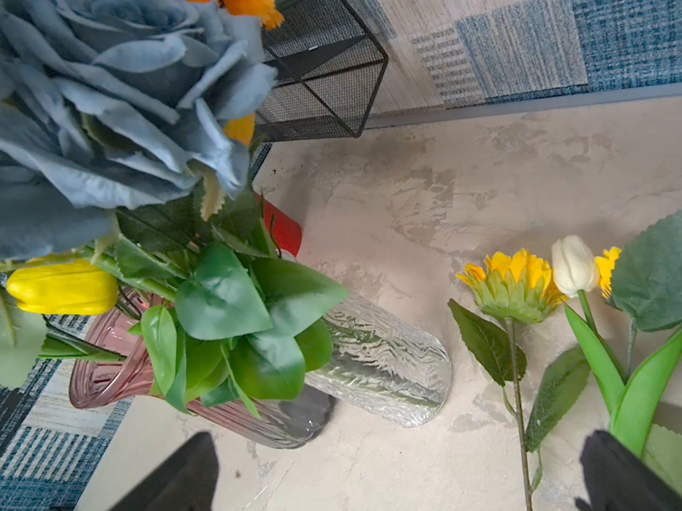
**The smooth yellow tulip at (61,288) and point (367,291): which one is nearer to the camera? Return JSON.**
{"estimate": "smooth yellow tulip at (61,288)"}

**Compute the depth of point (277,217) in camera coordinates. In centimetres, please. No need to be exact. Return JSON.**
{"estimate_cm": 60}

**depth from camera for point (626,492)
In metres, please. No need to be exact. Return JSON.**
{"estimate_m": 0.07}

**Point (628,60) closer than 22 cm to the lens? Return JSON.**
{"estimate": false}

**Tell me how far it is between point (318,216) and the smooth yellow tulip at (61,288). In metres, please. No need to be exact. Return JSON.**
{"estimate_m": 0.41}

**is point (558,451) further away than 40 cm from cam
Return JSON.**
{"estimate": false}

